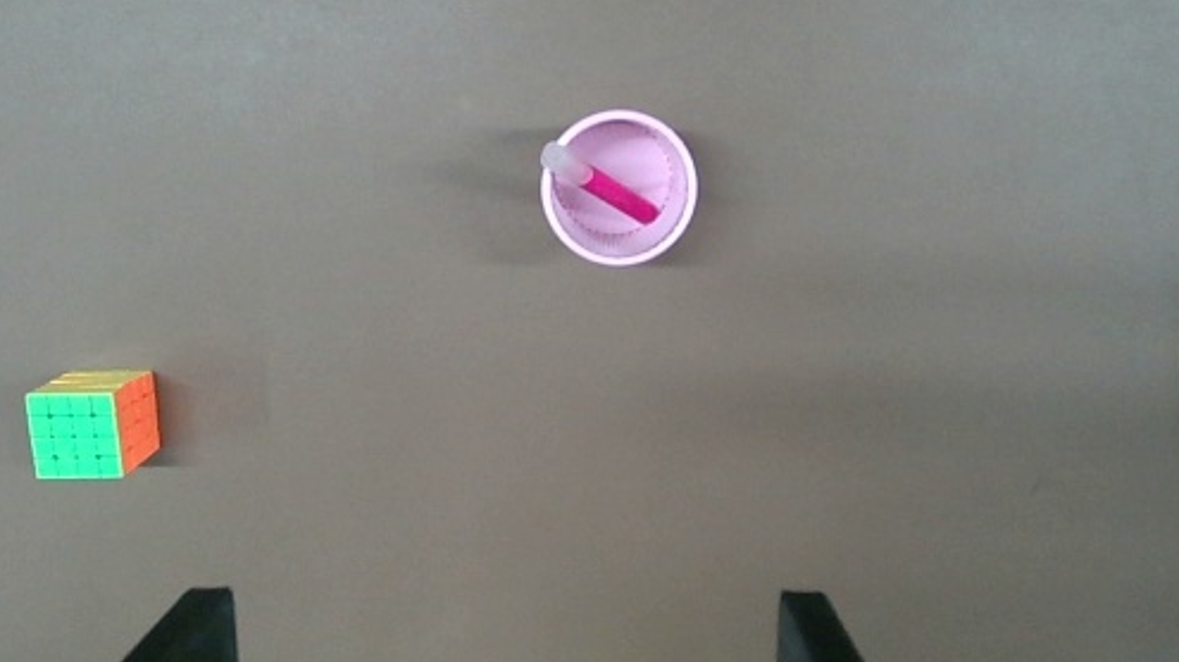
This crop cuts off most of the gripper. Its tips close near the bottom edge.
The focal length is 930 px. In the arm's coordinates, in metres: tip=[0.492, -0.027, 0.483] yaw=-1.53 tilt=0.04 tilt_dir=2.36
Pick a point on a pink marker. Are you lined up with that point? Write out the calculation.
Pink marker: at (563, 160)
Spot straight below the gripper: (572, 309)
Offset right in the image ≈ 0.000 m
Offset up in the image ≈ 0.100 m
Image right, in the arm's axes = (cos(yaw), sin(yaw)) = (cos(-1.53), sin(-1.53)) = (0.041, -0.999)
Image up, in the arm's axes = (-sin(yaw), cos(yaw)) = (0.999, 0.041)
Move = offset right * image right + offset up * image up = 0.000 * (0.041, -0.999) + 0.100 * (0.999, 0.041) = (0.100, 0.004) m
New position = tip + move = (0.492, -0.027) + (0.100, 0.004) = (0.592, -0.023) m
Length of the move = sqrt(0.100^2 + 0.004^2) = 0.100 m
Lined up (within 0.02 m)? 0.100 >= 0.02, so no
